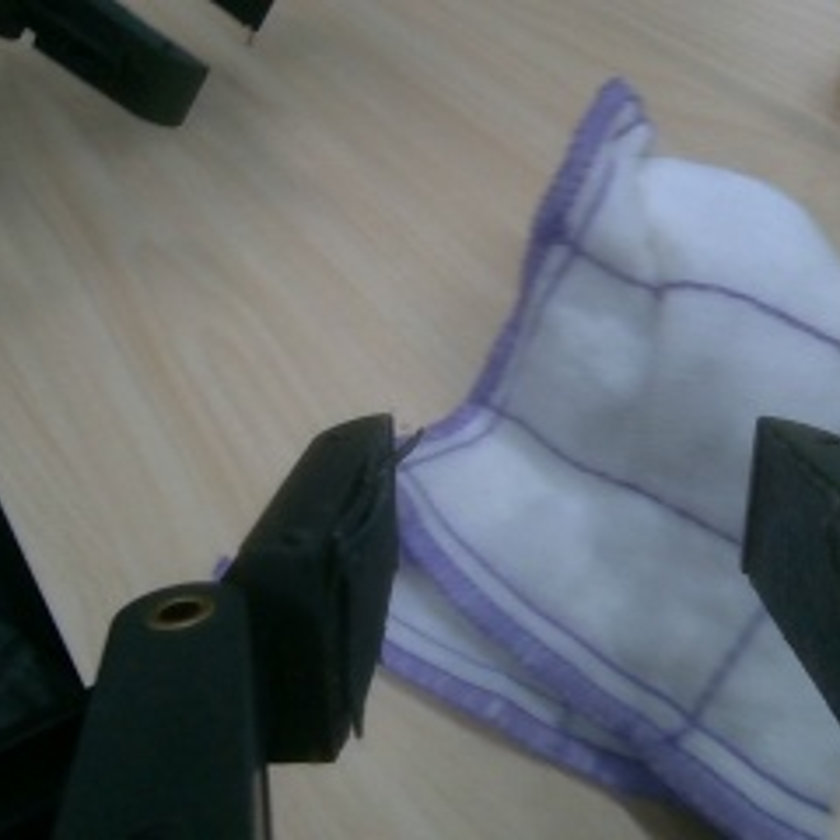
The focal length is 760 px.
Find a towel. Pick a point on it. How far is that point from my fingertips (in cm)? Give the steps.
Where the fingertips would meet: pixel (562, 464), depth ≈ 11.2 cm
Towel: pixel (582, 624), depth ≈ 15.4 cm
Forward = object depth - fingertip depth = 15.4 - 11.2 = 4.2 cm
Right of the fingertips ≈ 0.7 cm
Down from the fingertips ≈ 3.5 cm
Distance = √(forward² + right² + down²) = √(4.2² + 0.7² + 3.5²) = 5.5 cm
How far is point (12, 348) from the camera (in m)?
0.217
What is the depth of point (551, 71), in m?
0.298
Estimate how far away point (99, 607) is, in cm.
17.2
